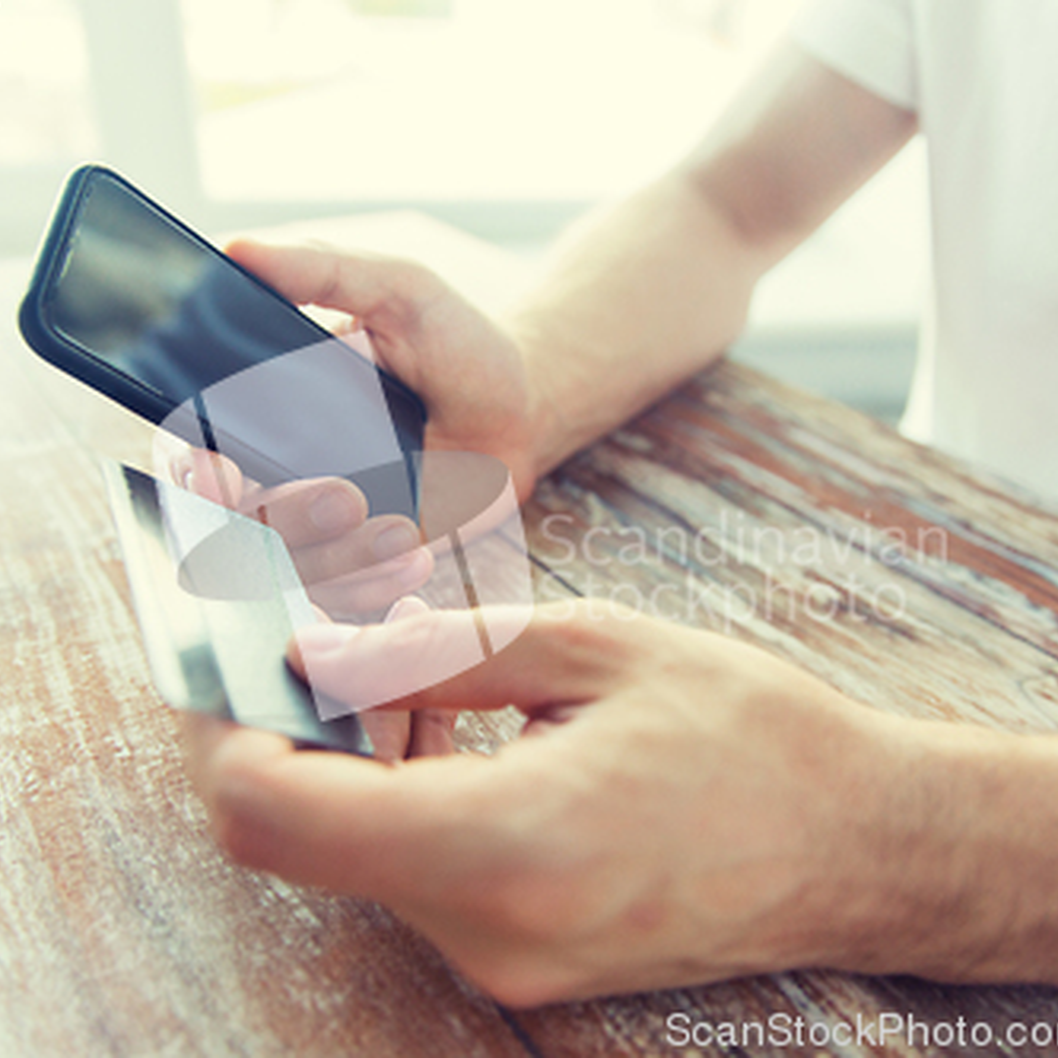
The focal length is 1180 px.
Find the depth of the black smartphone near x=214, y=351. 32.1 cm.
